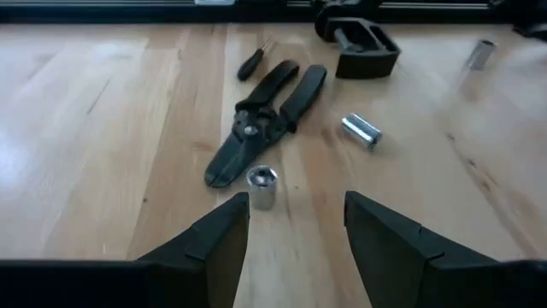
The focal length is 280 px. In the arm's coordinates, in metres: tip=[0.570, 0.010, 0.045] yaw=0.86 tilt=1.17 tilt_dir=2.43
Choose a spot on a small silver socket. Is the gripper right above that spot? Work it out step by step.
Small silver socket: pixel (262, 185)
Going straight down, the gripper lands at: (294, 260)
Offset right in the picture ~ -0.018 m
Offset up in the picture ~ 0.035 m
Picture right, in the arm's axes = (cos(yaw), sin(yaw)) = (cos(0.86), sin(0.86)) = (0.652, 0.758)
Picture up, in the arm's axes = (-sin(yaw), cos(yaw)) = (-0.758, 0.652)
Move = offset right * picture right + offset up * picture up = -0.018 * (0.652, 0.758) + 0.035 * (-0.758, 0.652) = (-0.038, 0.009) m
New position = tip + move = (0.570, 0.010) + (-0.038, 0.009) = (0.532, 0.019) m
Distance to move = sqrt((-0.038)**2 + 0.009**2) = 0.039 m
Lined up (within 0.02 m)? 0.039 >= 0.02, so no
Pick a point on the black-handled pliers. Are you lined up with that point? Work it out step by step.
Black-handled pliers: pixel (267, 120)
Going straight down, the gripper lands at: (294, 260)
Offset right in the picture ~ -0.017 m
Offset up in the picture ~ 0.101 m
Picture right, in the arm's axes = (cos(yaw), sin(yaw)) = (cos(0.86), sin(0.86)) = (0.652, 0.758)
Picture up, in the arm's axes = (-sin(yaw), cos(yaw)) = (-0.758, 0.652)
Move = offset right * picture right + offset up * picture up = -0.017 * (0.652, 0.758) + 0.101 * (-0.758, 0.652) = (-0.088, 0.053) m
New position = tip + move = (0.570, 0.010) + (-0.088, 0.053) = (0.482, 0.063) m
Distance to move = sqrt((-0.088)**2 + 0.053**2) = 0.103 m
Lined up (within 0.02 m)? 0.103 >= 0.02, so no
